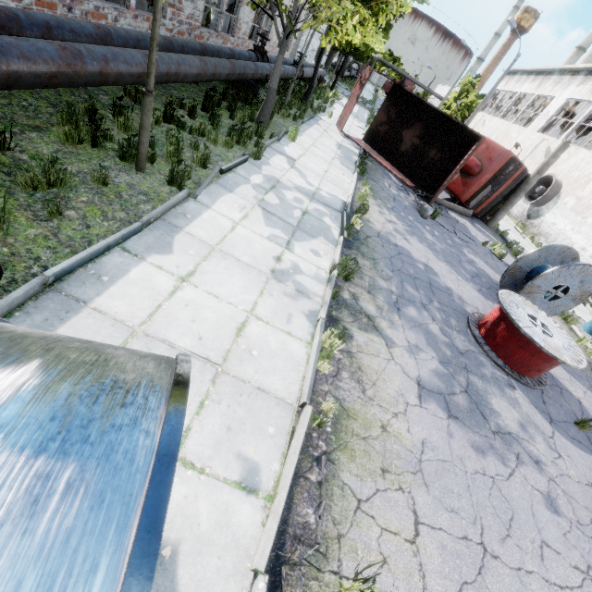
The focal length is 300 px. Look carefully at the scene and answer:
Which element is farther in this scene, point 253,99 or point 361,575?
point 253,99

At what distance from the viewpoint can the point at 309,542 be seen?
2.61 m

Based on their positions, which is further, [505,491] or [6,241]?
[505,491]

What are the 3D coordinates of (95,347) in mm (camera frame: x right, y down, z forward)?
(-846, 217, 1251)

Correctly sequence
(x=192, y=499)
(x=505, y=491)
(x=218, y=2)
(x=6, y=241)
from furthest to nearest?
(x=218, y=2)
(x=505, y=491)
(x=6, y=241)
(x=192, y=499)

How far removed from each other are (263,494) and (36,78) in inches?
238

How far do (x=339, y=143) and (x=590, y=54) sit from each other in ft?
262

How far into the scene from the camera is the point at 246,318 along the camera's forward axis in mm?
4078

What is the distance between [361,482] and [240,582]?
1.48 metres

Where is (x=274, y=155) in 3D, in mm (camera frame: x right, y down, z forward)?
(-668, -4305, 9094)

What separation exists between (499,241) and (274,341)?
15513 millimetres

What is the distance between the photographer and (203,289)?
411 cm

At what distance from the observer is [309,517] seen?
2746 millimetres

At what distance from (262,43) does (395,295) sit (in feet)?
47.1

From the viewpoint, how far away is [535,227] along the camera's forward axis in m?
19.4

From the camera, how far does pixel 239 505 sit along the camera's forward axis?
257 cm

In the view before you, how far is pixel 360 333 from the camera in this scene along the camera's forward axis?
495cm

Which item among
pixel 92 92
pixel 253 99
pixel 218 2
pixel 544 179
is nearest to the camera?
pixel 92 92

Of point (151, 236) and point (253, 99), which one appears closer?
point (151, 236)

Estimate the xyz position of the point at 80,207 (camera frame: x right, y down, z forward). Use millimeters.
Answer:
(-3020, -1240, 4156)

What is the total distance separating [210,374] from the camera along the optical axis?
3.29 meters

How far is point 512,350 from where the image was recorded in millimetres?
6148

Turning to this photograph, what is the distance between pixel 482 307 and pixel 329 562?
296 inches
